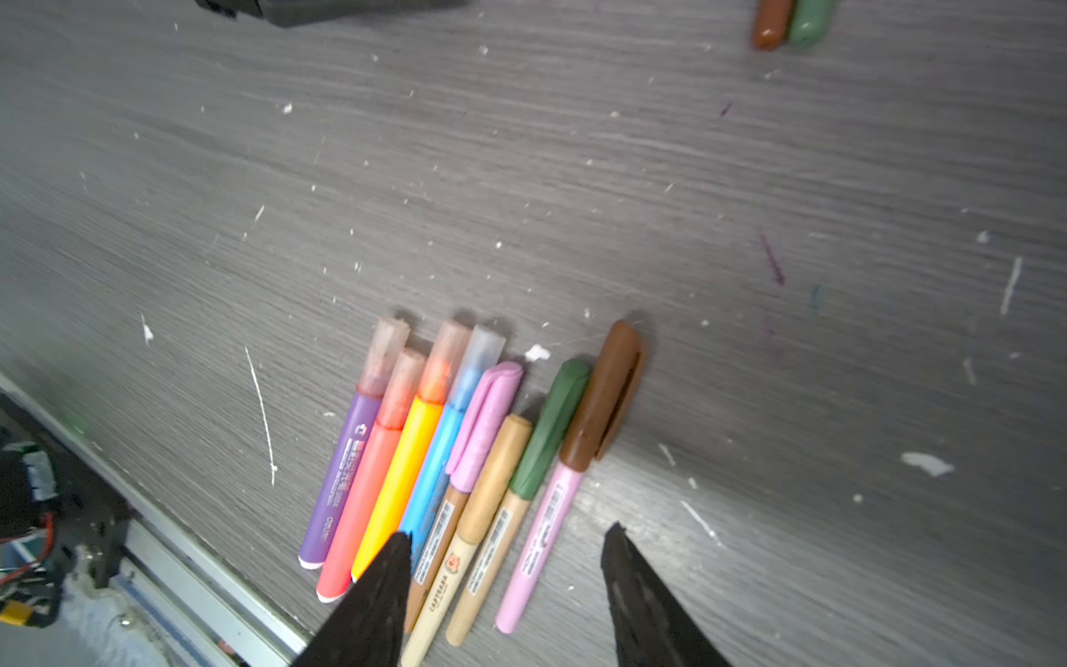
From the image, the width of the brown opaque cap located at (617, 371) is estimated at 1.9 centimetres.
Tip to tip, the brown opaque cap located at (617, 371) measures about 5.7 centimetres.
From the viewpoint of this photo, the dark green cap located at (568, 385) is 14.7 centimetres away.
